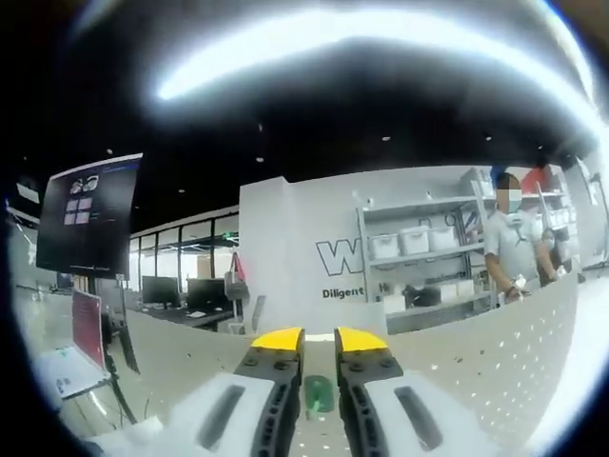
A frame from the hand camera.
Estimate depth: the spot at pixel column 413, row 266.
Answer:
roughly 7.9 ft
Estimate the distance from the camera to the spot at pixel column 469, row 206.
Answer:
roughly 7.1 ft
Estimate how far from the lens the spot at pixel column 364, row 237 is.
Answer:
roughly 6.5 ft
Estimate the distance from the camera to the spot at pixel column 235, row 212.
Answer:
roughly 12.2 ft
